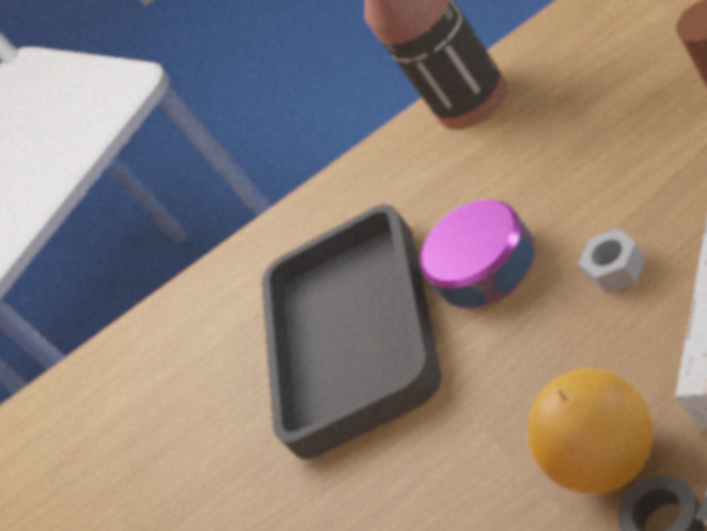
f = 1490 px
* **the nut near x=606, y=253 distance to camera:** 107.6 cm
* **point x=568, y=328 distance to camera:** 106.1 cm
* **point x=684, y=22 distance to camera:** 111.3 cm
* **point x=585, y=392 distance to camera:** 92.0 cm
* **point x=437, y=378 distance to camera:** 109.4 cm
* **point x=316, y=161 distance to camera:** 257.0 cm
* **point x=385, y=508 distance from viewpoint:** 104.9 cm
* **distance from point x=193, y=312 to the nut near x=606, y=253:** 40.5 cm
